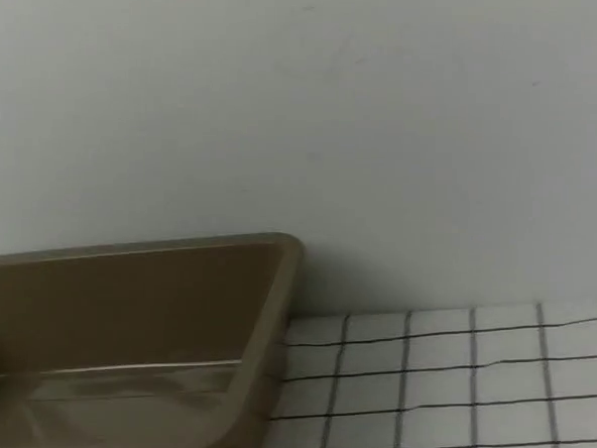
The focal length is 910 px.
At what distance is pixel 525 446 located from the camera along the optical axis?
1.743 ft

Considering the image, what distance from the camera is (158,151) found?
2.190ft

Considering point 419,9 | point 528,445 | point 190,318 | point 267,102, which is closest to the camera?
point 528,445

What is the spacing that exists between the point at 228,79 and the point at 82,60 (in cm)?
10.2

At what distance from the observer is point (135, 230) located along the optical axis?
2.321 feet

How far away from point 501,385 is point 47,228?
36.9 centimetres

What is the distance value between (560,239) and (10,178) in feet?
1.335

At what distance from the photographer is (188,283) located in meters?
0.669

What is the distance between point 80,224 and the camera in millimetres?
717

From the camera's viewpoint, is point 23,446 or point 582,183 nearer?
point 582,183

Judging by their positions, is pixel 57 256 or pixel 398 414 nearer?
pixel 398 414

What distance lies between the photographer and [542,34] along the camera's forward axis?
0.563 metres

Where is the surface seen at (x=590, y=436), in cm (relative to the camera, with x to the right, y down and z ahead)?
(17.2, 12.5, 52.5)

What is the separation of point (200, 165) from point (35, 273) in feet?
0.491

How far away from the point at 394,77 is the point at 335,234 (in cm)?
13.0

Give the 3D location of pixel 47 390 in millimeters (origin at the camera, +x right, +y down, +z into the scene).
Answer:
(-195, 130, 720)

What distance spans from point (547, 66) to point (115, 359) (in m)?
0.388

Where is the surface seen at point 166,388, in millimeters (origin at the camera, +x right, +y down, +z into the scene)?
(-99, 124, 688)

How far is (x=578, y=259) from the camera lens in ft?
2.081

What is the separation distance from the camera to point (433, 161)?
2.042ft

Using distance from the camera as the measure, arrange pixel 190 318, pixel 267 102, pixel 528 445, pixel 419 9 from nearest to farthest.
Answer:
pixel 528 445, pixel 419 9, pixel 267 102, pixel 190 318

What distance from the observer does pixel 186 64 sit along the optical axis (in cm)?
62.8

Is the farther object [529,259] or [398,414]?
[529,259]
